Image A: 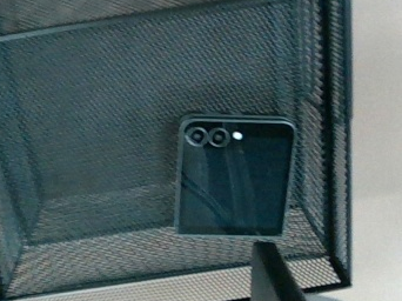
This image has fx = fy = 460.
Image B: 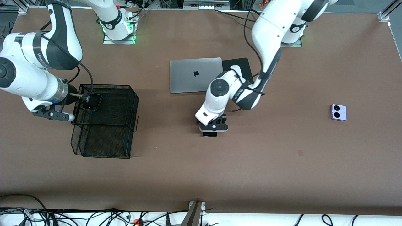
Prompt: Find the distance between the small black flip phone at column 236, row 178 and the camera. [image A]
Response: 0.286 meters.

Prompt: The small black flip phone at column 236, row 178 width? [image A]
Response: Roughly 0.071 meters.

